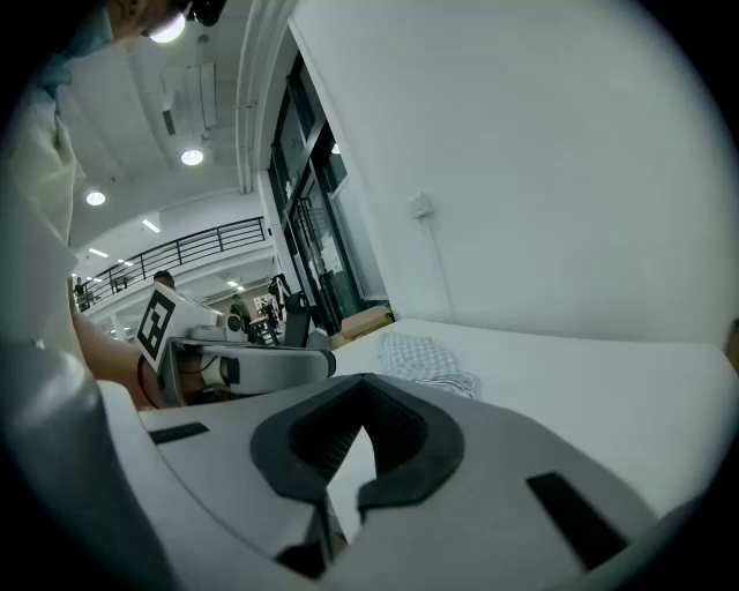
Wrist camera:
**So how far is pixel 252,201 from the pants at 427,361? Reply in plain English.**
approx 5.6 metres

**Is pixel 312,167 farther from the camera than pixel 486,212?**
yep

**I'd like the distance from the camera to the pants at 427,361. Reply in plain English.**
Close to 0.4 metres.

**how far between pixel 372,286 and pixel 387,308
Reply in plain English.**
My estimate is 0.8 metres.

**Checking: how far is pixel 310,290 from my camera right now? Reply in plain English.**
About 3.6 metres.

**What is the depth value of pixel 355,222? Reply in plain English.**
It's roughly 1.7 metres from the lens.

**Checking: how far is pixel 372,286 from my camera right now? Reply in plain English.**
I'd estimate 1.8 metres.

